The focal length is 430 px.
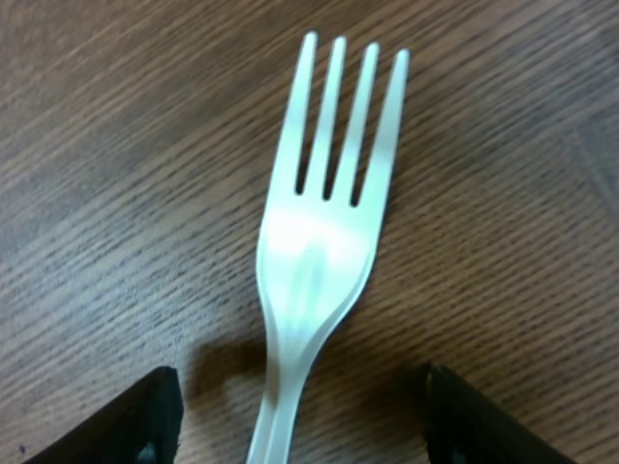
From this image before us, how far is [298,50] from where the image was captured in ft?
0.33

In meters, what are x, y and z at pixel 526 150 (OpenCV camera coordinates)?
(0.049, -0.018, 0.097)

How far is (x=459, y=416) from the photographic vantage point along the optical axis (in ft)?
0.25

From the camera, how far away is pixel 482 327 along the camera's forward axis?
98mm

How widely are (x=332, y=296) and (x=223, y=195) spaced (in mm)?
35

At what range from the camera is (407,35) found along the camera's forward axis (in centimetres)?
9.9

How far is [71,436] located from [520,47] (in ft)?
0.38

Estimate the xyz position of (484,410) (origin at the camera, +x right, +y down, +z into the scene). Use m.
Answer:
(0.029, 0.030, 0.071)

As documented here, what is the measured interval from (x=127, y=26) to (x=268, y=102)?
0.04 m

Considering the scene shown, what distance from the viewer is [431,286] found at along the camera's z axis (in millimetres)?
99

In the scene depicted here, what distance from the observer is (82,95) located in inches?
4.17

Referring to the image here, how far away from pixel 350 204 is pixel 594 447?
0.08 m

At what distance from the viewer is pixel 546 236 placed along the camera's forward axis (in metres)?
0.10

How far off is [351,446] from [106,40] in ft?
0.37

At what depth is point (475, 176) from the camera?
9.8cm

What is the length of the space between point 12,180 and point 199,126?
0.05m

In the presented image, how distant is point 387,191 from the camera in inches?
3.91

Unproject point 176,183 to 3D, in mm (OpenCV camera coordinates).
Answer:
(-32, -12, 104)
